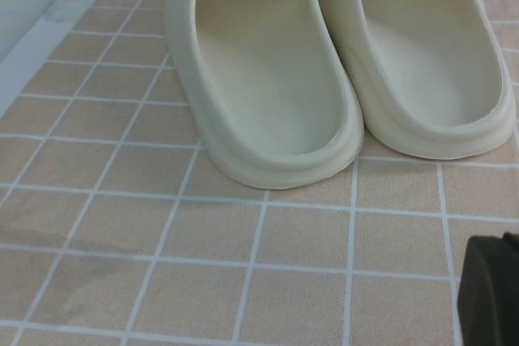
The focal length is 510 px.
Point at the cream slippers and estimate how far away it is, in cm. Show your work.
Position in the image: (332, 52)
Edge pixels: (179, 77), (487, 23)
Span in pixels = √((487 − 179)² + (77 − 23)²) = 313 px
Physical span ≈ 19.8 cm
Depth = focal length × physical span ÷ span in pixels = 510 × 19.8 ÷ 313 = 32.3 cm
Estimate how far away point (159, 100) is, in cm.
34.4
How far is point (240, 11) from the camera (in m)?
0.37
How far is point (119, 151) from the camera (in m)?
0.31
